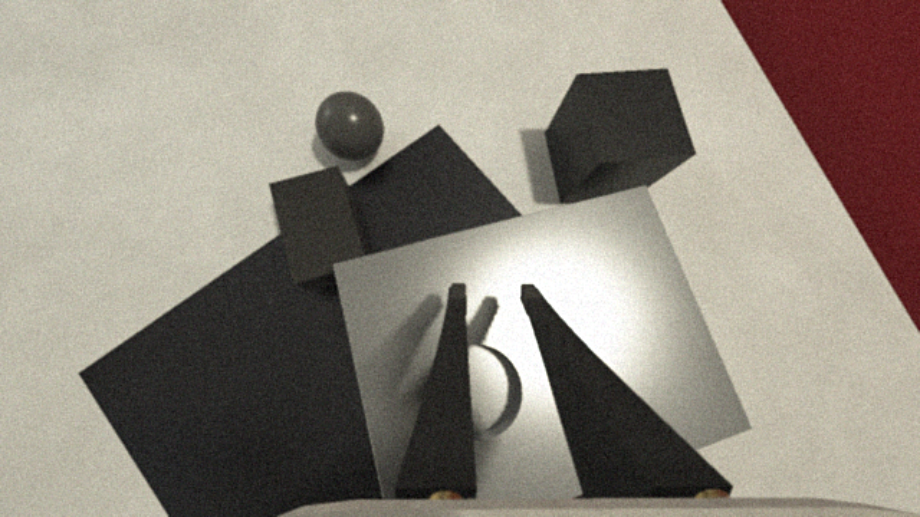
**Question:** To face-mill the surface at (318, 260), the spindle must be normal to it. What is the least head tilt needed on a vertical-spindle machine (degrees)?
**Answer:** 0 degrees.

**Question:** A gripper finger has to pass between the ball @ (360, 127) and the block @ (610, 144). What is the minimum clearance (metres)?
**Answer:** 0.12 m.

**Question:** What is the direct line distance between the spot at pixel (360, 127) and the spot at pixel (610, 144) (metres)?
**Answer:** 0.15 m.

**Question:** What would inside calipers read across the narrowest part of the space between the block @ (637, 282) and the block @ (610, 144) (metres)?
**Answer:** 0.01 m.

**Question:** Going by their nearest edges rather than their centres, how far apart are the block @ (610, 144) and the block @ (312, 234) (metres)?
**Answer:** 0.14 m.

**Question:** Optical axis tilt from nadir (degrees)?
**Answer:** 14 degrees.

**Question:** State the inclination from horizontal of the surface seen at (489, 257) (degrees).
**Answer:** 0 degrees.

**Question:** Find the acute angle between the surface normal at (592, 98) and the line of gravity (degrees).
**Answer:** 0 degrees.

